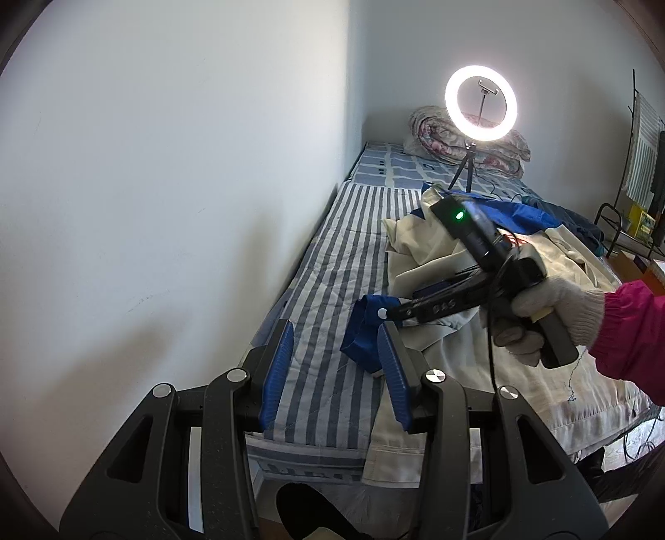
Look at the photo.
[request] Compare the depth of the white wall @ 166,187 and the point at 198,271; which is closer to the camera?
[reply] The white wall @ 166,187
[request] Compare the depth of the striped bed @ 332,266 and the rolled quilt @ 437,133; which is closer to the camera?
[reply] The striped bed
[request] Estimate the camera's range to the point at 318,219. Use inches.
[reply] Approximately 24.9 inches
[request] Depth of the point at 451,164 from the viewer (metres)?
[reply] Approximately 1.285 metres
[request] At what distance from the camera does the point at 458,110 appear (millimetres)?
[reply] Approximately 662 millimetres
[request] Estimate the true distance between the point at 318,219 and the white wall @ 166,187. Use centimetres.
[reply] Approximately 50.1 centimetres
